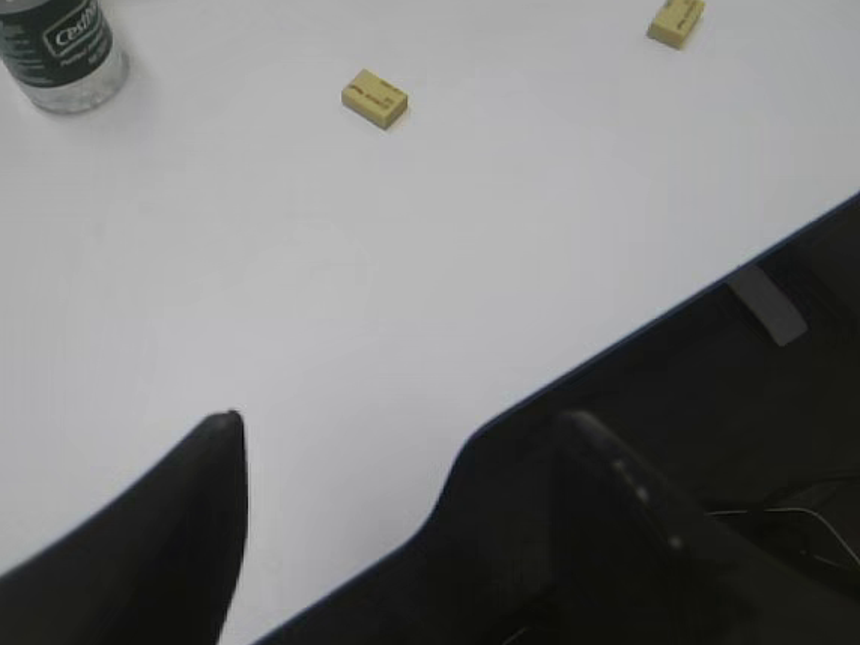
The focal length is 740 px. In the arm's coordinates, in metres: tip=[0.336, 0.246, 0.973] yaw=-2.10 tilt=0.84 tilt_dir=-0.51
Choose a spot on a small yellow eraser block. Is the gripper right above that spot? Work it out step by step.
Small yellow eraser block: at (370, 95)
Where the gripper would land: (391, 629)
Error right in the image: about -0.013 m
Error up in the image: about 0.245 m
Image right, in the arm's axes = (cos(yaw), sin(yaw)) = (cos(-2.10), sin(-2.10)) = (-0.505, -0.863)
Image up, in the arm's axes = (-sin(yaw), cos(yaw)) = (0.863, -0.505)
Move = error right * image right + error up * image up = -0.013 * (-0.505, -0.863) + 0.245 * (0.863, -0.505) = (0.218, -0.113) m
Goal = tip + move = (0.336, 0.246) + (0.218, -0.113) = (0.554, 0.133) m
Distance to move = sqrt(0.218^2 + (-0.113)^2) = 0.246 m
Lined up (within 0.02 m)? 0.246 >= 0.02, so no
